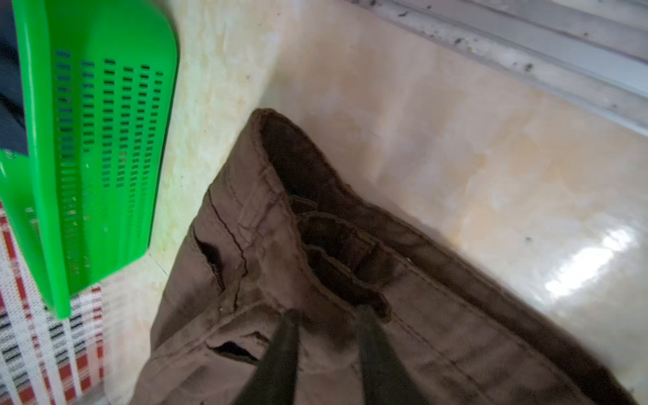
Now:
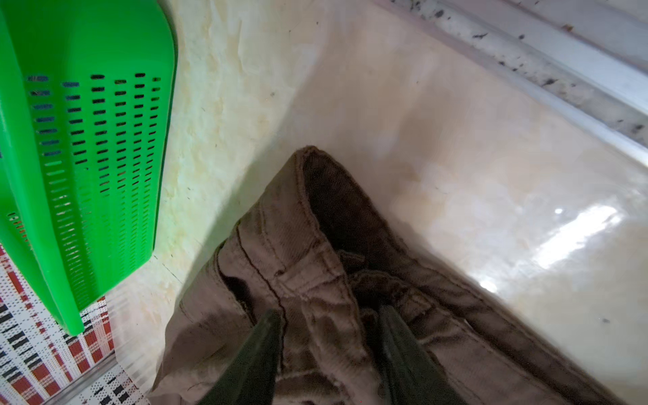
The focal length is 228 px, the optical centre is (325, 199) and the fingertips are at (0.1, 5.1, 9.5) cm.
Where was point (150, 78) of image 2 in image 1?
[154, 72]
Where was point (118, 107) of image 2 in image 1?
[125, 92]
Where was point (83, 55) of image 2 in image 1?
[100, 41]
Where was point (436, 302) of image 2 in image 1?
[380, 241]
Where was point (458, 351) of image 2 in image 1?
[403, 289]
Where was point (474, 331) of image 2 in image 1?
[414, 265]
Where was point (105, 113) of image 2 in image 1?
[113, 95]
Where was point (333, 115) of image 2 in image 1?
[292, 86]
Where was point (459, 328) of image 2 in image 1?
[401, 264]
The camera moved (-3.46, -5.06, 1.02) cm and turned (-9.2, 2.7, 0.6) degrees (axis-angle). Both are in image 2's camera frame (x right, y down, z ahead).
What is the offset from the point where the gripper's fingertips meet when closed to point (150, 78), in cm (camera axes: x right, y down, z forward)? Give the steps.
Same point in image 1: (154, 72)
Lens distortion: small
Without the rotation = (154, 72) rotated by (9.2, -2.7, -0.6) degrees = (113, 14)
Parallax in y = 14 − 78 = -64 px
Pixels from centre = 14 − 199 = -185 px
Depth = (focal length × move down − pixels from centre × move ahead) / parallax = (228 × (-5.06) − (-185) × 1.02) / (-64) = (-1153.68 − (-188.7)) / (-64) = -964.98 / (-64) = 15.1 cm
Right of the camera ≈ -11.7 cm
Down from the camera ≈ -7.4 cm
Offset = (right, down, depth) − fingertips = (-11.7, -7.4, 15.1) − (0.1, 5.1, 9.5) = (-11.8, -12.5, 5.6) cm
Would closing now pinch that exact spot? no
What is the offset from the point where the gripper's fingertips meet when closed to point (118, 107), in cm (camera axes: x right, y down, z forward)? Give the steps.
Same point in image 1: (125, 92)
Lens distortion: small
Without the rotation = (125, 92) rotated by (9.2, -2.7, -0.6) degrees = (82, 39)
Parallax in y = 39 − 107 = -68 px
Pixels from centre = 39 − 199 = -160 px
Depth = (focal length × move down − pixels from centre × move ahead) / parallax = (228 × (-5.06) − (-160) × 1.02) / (-68) = (-1153.68 − (-163.2)) / (-68) = -990.48 / (-68) = 14.6 cm
Right of the camera ≈ -13.4 cm
Down from the camera ≈ -5.5 cm
Offset = (right, down, depth) − fingertips = (-13.4, -5.5, 14.6) − (0.1, 5.1, 9.5) = (-13.5, -10.6, 5.1) cm
Would closing now pinch that exact spot? no
